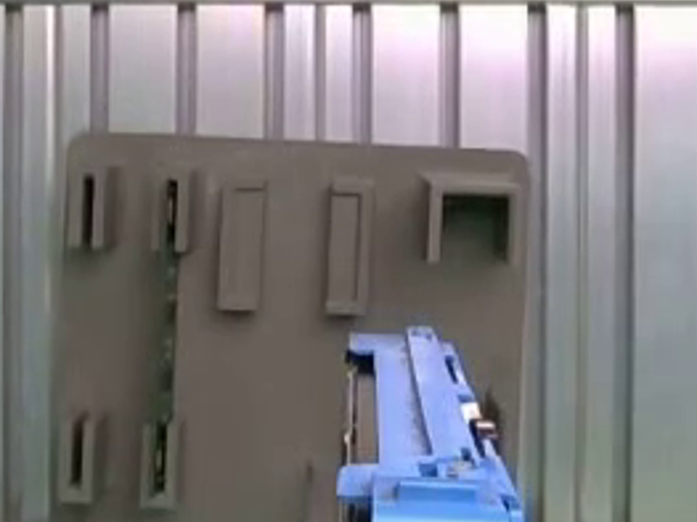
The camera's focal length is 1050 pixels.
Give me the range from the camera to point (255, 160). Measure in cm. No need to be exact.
46 cm
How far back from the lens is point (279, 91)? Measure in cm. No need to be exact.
47 cm
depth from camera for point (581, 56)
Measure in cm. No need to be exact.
47 cm
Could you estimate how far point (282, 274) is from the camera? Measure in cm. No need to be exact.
47 cm
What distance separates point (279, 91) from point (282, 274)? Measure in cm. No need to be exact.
8 cm
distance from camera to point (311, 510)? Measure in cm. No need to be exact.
48 cm
